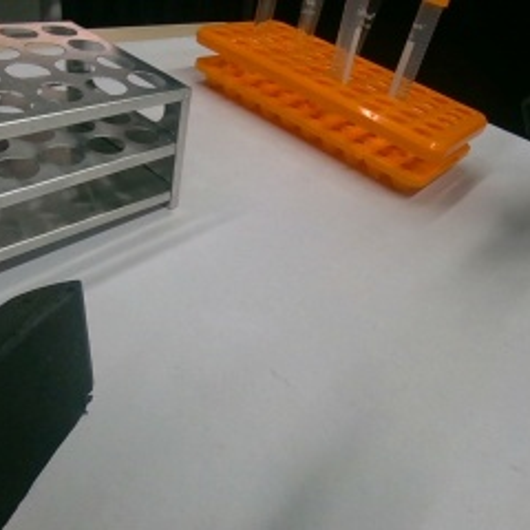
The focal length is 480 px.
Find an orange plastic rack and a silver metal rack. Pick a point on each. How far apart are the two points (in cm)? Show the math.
Orange plastic rack: pixel (400, 138), depth ≈ 34.3 cm
Silver metal rack: pixel (1, 129), depth ≈ 17.7 cm
Offset across the image ≈ 19.5 cm
Depth offset = 34.3 - 17.7 = 16.6 cm
Straight-line distance = √(offset across the image² + depth offset²) = √(19.5² + 16.6²) = 25.6 cm
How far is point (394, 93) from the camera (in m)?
0.391
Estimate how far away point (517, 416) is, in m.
0.227
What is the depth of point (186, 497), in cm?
16.3
